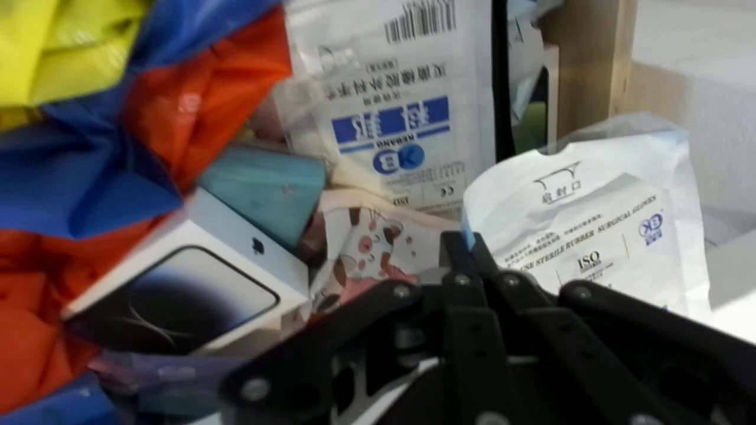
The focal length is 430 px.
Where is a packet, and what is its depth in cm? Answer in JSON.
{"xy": [384, 104], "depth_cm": 26.5}
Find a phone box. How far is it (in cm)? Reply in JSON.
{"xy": [208, 281], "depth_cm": 26.0}
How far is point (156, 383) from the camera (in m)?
0.32
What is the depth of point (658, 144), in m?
0.17
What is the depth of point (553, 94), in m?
0.34
